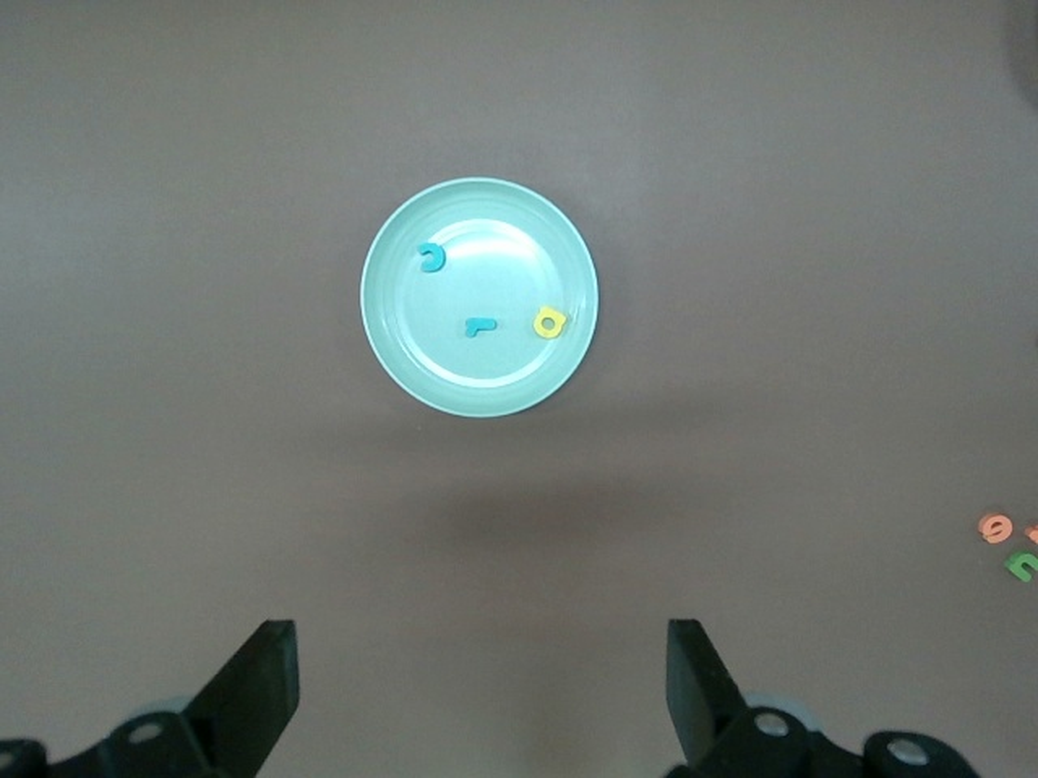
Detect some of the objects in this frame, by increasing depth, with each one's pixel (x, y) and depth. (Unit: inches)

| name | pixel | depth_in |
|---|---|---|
| turquoise plate | [480, 295] | 21.4 |
| yellow letter | [549, 321] | 21.4 |
| orange letter | [995, 529] | 22.3 |

